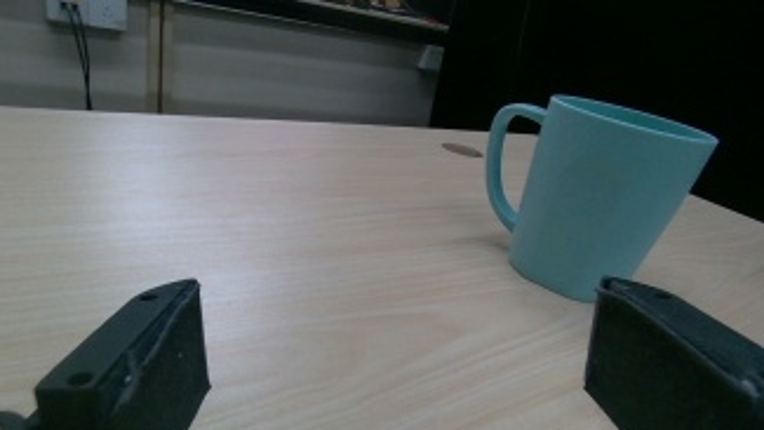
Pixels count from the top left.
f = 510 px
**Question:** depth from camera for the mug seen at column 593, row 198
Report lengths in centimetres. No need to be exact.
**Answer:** Roughly 27 cm.

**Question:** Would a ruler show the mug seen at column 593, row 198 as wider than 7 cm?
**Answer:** Yes

